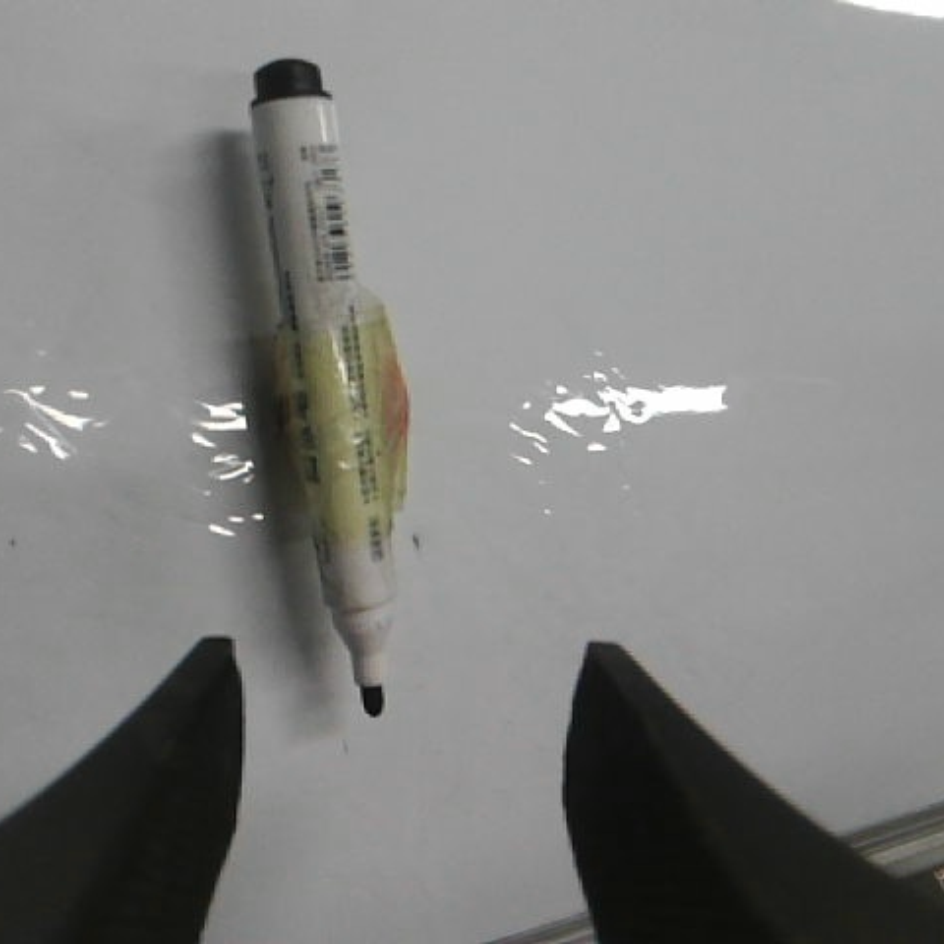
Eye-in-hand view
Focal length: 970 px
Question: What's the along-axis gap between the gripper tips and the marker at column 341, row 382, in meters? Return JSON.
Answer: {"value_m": 0.083}

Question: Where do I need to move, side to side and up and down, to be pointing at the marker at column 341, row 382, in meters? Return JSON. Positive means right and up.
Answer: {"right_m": -0.013, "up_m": 0.015}

